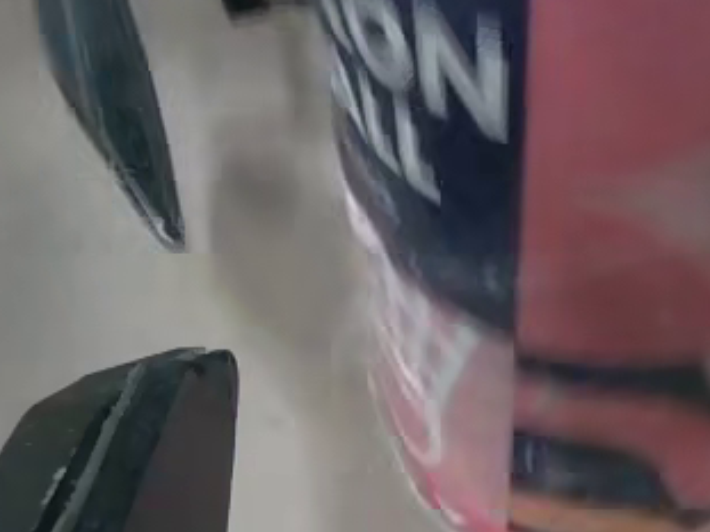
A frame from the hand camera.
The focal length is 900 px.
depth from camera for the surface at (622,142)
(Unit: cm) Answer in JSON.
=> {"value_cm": 6.6}
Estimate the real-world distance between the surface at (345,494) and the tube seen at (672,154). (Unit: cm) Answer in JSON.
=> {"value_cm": 8.2}
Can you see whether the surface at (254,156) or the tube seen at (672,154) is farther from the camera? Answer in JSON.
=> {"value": "surface at (254,156)"}
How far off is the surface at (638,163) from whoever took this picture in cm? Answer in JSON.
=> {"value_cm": 6.7}
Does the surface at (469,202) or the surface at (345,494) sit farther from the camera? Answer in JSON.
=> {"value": "surface at (345,494)"}
